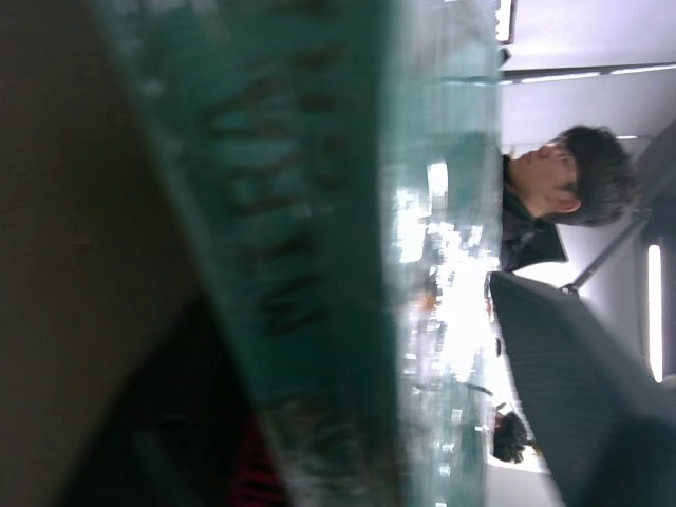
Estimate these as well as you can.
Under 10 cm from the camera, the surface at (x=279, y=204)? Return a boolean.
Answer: true
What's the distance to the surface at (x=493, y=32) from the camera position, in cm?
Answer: 17.8 cm.
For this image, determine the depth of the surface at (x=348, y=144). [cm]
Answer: Depth: 7.8 cm.
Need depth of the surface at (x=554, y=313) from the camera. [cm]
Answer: The surface at (x=554, y=313) sits about 8.0 cm away.
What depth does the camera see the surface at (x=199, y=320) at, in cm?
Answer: About 6.5 cm.
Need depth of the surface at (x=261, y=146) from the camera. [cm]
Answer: The surface at (x=261, y=146) sits about 7.0 cm away.
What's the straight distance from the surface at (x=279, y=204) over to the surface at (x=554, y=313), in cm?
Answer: Looks like 5.6 cm.
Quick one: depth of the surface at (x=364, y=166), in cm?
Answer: It's roughly 7.9 cm from the lens.
